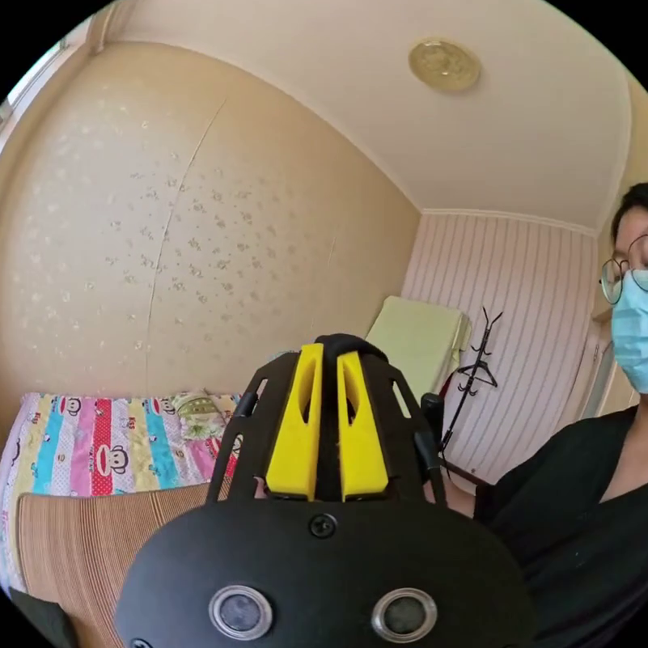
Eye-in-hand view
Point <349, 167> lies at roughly 6.5 ft from the camera.
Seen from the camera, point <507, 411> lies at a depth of 6.2 ft.
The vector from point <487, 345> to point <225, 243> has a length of 8.9 ft.
